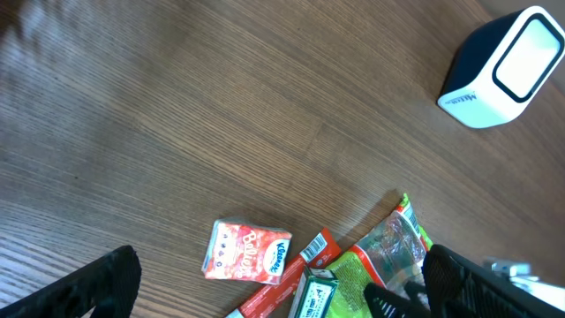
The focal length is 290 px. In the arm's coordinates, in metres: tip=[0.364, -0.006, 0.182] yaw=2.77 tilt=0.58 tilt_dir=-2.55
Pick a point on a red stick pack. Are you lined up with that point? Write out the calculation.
Red stick pack: at (291, 274)
Spot straight below the gripper: (209, 195)
Gap right in the picture ~ 0.086 m
Gap up in the picture ~ -0.087 m
Picture right, in the arm's axes = (cos(yaw), sin(yaw)) = (cos(2.77), sin(2.77)) = (-0.932, 0.363)
Picture up, in the arm's axes = (-sin(yaw), cos(yaw)) = (-0.363, -0.932)
Move = gap right * picture right + gap up * picture up = 0.086 * (-0.932, 0.363) + (-0.087) * (-0.363, -0.932) = (-0.049, 0.112) m
Target = tip + move = (0.364, -0.006) + (-0.049, 0.112) = (0.315, 0.106) m
Length of the move = sqrt((-0.049)**2 + 0.112**2) = 0.122 m
Lined up (within 0.02 m)? 0.122 >= 0.02, so no
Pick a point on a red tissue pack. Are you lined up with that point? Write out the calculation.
Red tissue pack: at (247, 252)
Spot straight below the gripper: (209, 195)
Gap right in the picture ~ 0.031 m
Gap up in the picture ~ -0.049 m
Picture right, in the arm's axes = (cos(yaw), sin(yaw)) = (cos(2.77), sin(2.77)) = (-0.932, 0.363)
Picture up, in the arm's axes = (-sin(yaw), cos(yaw)) = (-0.363, -0.932)
Move = gap right * picture right + gap up * picture up = 0.031 * (-0.932, 0.363) + (-0.049) * (-0.363, -0.932) = (-0.011, 0.057) m
Target = tip + move = (0.364, -0.006) + (-0.011, 0.057) = (0.353, 0.051) m
Length of the move = sqrt((-0.011)**2 + 0.057**2) = 0.058 m
Lined up (within 0.02 m)? 0.058 >= 0.02, so no
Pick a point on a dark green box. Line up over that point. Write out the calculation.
Dark green box: at (314, 296)
Spot straight below the gripper: (209, 195)
Gap right in the picture ~ 0.099 m
Gap up in the picture ~ -0.099 m
Picture right, in the arm's axes = (cos(yaw), sin(yaw)) = (cos(2.77), sin(2.77)) = (-0.932, 0.363)
Picture up, in the arm's axes = (-sin(yaw), cos(yaw)) = (-0.363, -0.932)
Move = gap right * picture right + gap up * picture up = 0.099 * (-0.932, 0.363) + (-0.099) * (-0.363, -0.932) = (-0.056, 0.128) m
Target = tip + move = (0.364, -0.006) + (-0.056, 0.128) = (0.308, 0.122) m
Length of the move = sqrt((-0.056)**2 + 0.128**2) = 0.140 m
Lined up already (within 0.02 m)? 0.140 >= 0.02, so no
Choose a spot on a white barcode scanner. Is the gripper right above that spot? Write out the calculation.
White barcode scanner: at (503, 65)
Spot straight below the gripper: (209, 195)
Gap right in the picture ~ 0.316 m
Gap up in the picture ~ 0.147 m
Picture right, in the arm's axes = (cos(yaw), sin(yaw)) = (cos(2.77), sin(2.77)) = (-0.932, 0.363)
Picture up, in the arm's axes = (-sin(yaw), cos(yaw)) = (-0.363, -0.932)
Move = gap right * picture right + gap up * picture up = 0.316 * (-0.932, 0.363) + 0.147 * (-0.363, -0.932) = (-0.348, -0.022) m
Target = tip + move = (0.364, -0.006) + (-0.348, -0.022) = (0.016, -0.028) m
Length of the move = sqrt((-0.348)**2 + (-0.022)**2) = 0.349 m
Lined up (within 0.02 m)? 0.349 >= 0.02, so no
